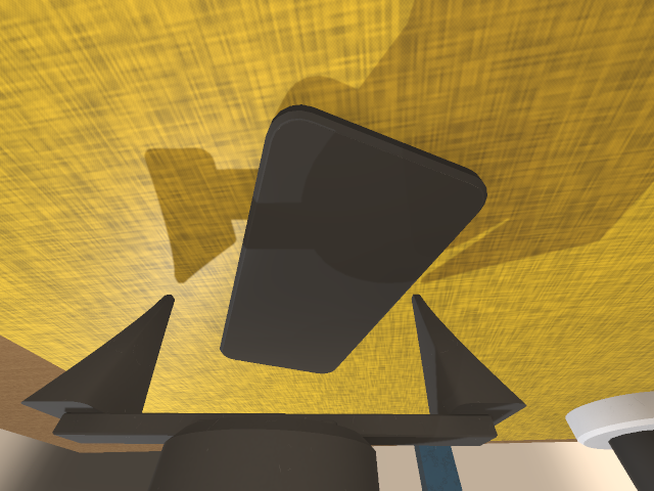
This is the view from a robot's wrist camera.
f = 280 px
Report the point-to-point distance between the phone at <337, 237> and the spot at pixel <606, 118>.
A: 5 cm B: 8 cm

B: 8 cm

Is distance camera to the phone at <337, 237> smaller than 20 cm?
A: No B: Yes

B: Yes

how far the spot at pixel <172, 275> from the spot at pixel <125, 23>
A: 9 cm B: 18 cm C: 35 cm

A: 9 cm

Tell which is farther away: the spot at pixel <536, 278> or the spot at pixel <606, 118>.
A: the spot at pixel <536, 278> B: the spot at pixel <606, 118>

A: the spot at pixel <536, 278>

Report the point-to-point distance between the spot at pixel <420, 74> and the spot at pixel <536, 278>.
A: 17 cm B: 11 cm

B: 11 cm

